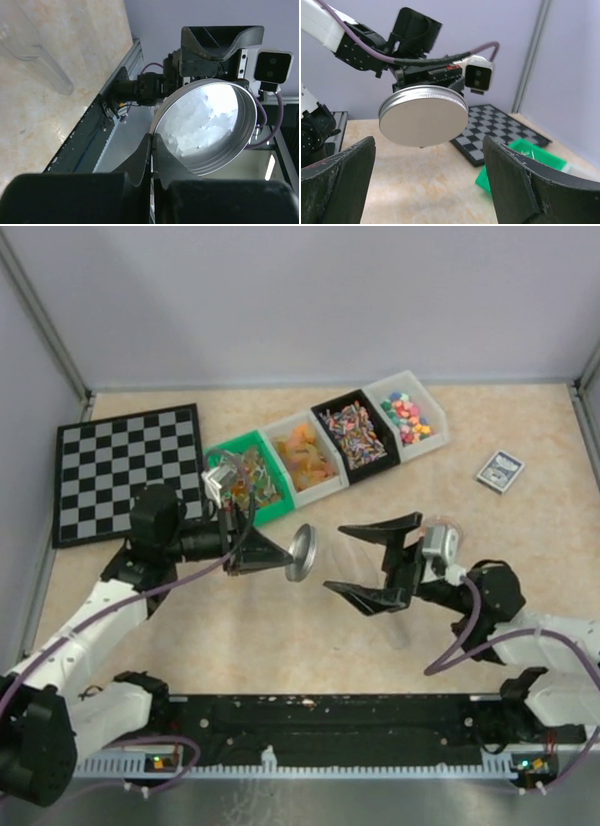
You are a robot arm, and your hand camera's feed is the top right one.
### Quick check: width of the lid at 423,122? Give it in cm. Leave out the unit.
7.9

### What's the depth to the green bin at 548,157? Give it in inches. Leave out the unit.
19.0

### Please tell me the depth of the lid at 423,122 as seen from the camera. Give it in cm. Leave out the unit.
18.1

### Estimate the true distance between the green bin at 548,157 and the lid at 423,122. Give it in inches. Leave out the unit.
16.8

